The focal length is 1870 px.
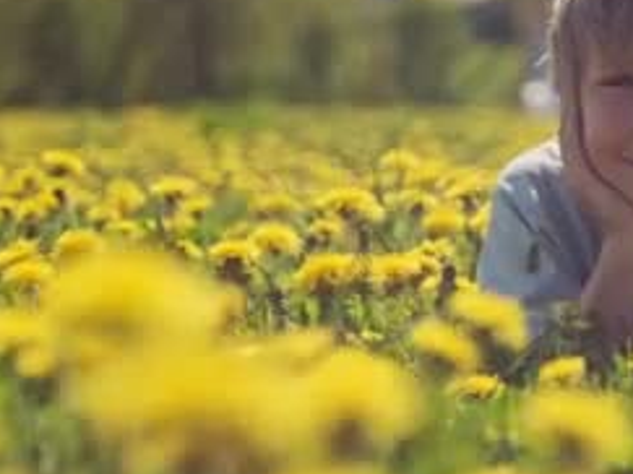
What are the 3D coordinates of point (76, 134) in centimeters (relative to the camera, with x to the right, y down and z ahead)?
(-143, -62, 1141)

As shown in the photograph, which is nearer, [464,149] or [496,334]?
[496,334]

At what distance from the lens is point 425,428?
199 centimetres

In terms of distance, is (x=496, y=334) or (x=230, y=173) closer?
(x=496, y=334)

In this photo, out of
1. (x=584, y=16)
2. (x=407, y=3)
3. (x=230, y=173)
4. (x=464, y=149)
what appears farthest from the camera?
(x=407, y=3)

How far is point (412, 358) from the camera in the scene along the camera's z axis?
3131 millimetres

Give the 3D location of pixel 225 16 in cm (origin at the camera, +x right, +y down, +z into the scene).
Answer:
(-156, -379, 3247)

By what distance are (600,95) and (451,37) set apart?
33.5 m

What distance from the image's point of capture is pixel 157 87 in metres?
31.8

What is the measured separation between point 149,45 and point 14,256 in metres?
28.8

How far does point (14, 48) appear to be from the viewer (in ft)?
95.8

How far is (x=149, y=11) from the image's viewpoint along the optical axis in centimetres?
3188

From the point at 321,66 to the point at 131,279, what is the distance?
33413 millimetres

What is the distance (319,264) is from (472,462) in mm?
1245

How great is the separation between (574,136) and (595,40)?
0.92ft

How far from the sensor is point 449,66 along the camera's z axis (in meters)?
37.1

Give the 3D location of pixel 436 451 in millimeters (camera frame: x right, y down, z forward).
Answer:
(123, 220, 1918)

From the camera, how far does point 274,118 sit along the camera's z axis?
14.1 meters

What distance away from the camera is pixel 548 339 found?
322cm

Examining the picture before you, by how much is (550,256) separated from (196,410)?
2908mm

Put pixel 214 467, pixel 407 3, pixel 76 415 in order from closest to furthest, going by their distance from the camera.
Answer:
pixel 214 467, pixel 76 415, pixel 407 3

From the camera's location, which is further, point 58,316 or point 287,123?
point 287,123

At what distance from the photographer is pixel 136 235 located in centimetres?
416
